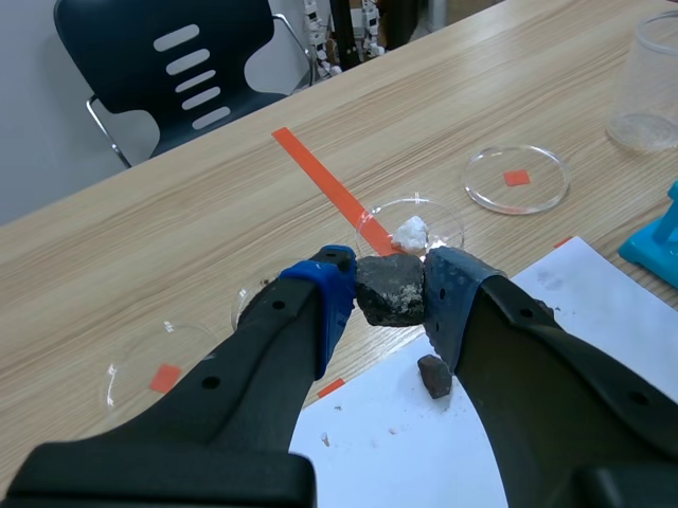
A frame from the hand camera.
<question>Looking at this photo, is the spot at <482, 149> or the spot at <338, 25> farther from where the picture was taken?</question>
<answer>Probably the spot at <338, 25>.</answer>
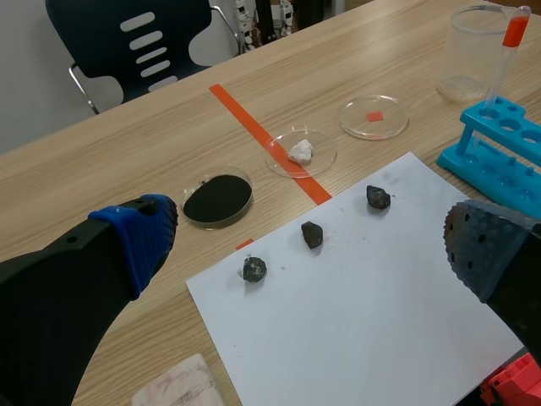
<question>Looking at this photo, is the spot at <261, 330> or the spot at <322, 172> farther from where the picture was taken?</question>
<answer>Probably the spot at <322, 172>.</answer>
